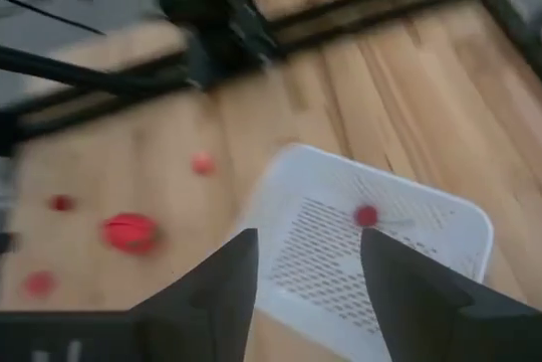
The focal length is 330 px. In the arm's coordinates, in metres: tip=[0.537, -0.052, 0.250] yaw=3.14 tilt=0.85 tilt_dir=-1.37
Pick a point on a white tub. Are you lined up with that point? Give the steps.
White tub: at (437, 236)
Spot straight below the gripper: (349, 311)
Gap right in the picture ≈ 0.094 m
Gap up in the picture ≈ 0.068 m
Picture right, in the arm's axes = (cos(yaw), sin(yaw)) = (cos(3.14), sin(3.14)) = (-1.000, 0.002)
Picture up, in the arm's axes = (-sin(yaw), cos(yaw)) = (-0.002, -1.000)
Move = gap right · picture right + gap up · picture up = 0.094 · (-1.000, 0.002) + 0.068 · (-0.002, -1.000) = (-0.094, -0.068) m
Target = tip + move = (0.537, -0.052) + (-0.094, -0.068) = (0.443, -0.120) m
Distance to move = √((-0.094)² + (-0.068)²) = 0.116 m
Lined up (within 0.02 m)? 0.116 ≥ 0.02, so no
